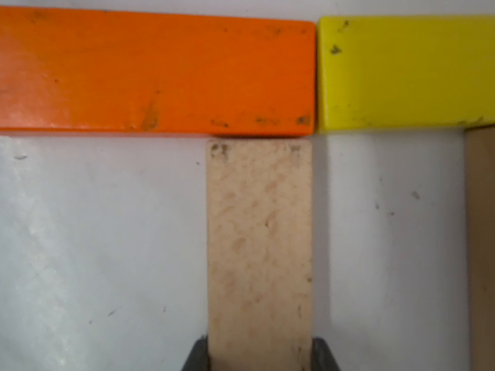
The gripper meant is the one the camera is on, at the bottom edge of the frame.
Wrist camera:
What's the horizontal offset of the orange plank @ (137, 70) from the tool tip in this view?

Maybe 3.1 cm left.

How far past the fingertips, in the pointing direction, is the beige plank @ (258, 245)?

Around 0.6 cm to go.

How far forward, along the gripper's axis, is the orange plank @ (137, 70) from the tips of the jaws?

It's 2.0 cm.

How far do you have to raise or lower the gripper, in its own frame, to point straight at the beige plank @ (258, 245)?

Shift 3.6 cm up.

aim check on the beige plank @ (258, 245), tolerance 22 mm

No.

